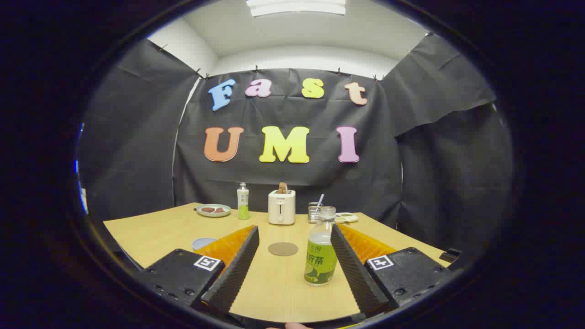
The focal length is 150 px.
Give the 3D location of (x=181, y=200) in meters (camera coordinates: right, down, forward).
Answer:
(-0.937, 0.307, 0.893)

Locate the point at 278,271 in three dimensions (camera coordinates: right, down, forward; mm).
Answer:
(-43, 280, 259)

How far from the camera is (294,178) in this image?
96.7 cm

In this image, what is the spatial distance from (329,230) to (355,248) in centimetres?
12.5

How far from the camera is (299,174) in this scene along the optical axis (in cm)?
97.0

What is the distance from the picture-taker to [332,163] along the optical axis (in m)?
0.959

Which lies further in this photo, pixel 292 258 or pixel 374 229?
pixel 374 229

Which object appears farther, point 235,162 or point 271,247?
point 235,162

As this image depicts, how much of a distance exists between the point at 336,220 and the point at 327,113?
83.2 cm

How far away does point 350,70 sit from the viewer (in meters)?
1.053

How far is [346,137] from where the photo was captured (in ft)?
3.208

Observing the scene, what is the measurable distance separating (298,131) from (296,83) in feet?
1.672

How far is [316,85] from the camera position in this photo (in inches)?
40.83

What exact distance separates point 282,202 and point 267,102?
867 mm

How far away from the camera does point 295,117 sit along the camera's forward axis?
3.329 ft

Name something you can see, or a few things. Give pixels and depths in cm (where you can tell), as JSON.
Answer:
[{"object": "wooden table", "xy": [155, 233]}, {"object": "pale blue cup", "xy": [203, 242], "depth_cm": 24.0}, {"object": "white toaster", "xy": [281, 208], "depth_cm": 64.0}, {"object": "round brown coaster", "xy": [283, 248], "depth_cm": 38.9}, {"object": "straw", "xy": [321, 199], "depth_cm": 74.3}, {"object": "clear bottle", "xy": [321, 256]}]

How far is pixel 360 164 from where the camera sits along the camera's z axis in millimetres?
951
